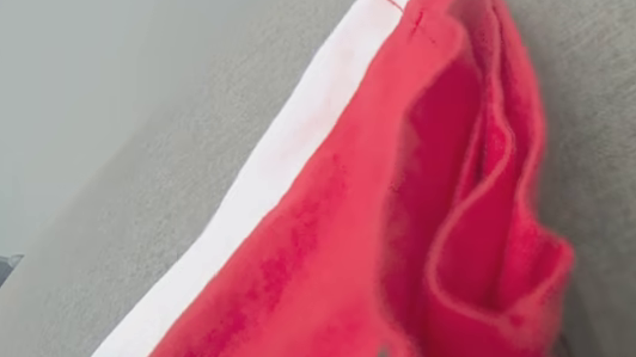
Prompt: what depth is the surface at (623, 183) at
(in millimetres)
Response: 110 millimetres

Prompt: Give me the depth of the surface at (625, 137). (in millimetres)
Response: 112 millimetres

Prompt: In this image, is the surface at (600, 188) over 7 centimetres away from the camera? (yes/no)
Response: yes

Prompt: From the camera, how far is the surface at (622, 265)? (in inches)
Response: 4.1 inches

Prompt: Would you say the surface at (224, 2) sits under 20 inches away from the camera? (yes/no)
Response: no

